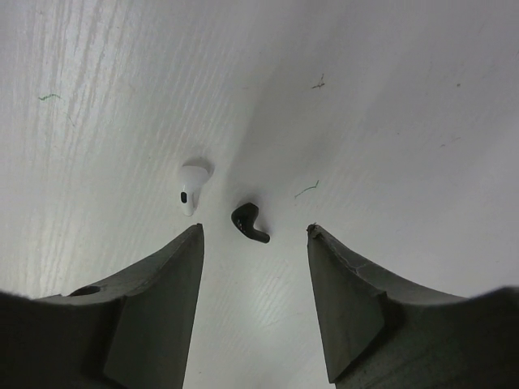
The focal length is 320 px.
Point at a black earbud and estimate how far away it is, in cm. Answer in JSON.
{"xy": [250, 223], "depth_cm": 18.2}
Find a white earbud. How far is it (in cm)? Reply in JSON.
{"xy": [190, 185], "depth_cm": 16.4}
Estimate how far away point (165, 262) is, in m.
0.097
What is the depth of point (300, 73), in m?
0.149
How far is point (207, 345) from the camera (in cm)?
25.7
